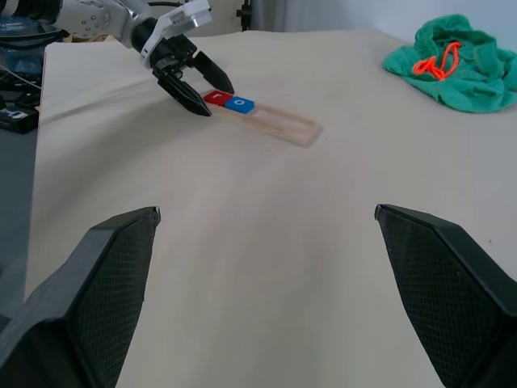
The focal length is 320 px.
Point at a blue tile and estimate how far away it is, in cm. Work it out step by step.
Pixel: (243, 105)
Endpoints: (228, 101), (253, 108)
Span in pixels = sqrt((253 - 228)**2 + (108 - 101)**2) = 26 px
True span ~ 3.8 cm
Depth = focal length * true span / span in pixels = 320 * 3.8 / 26 = 46.8 cm
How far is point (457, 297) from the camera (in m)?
0.064
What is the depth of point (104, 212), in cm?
27.9
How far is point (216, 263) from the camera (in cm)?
23.9
